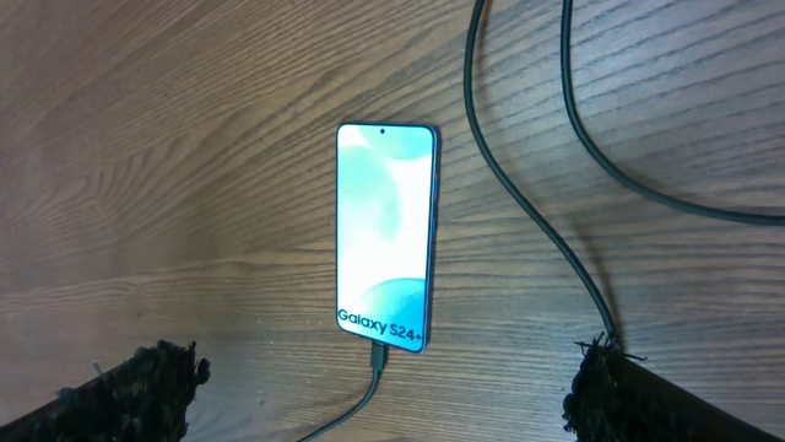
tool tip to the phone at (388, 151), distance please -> 186 mm
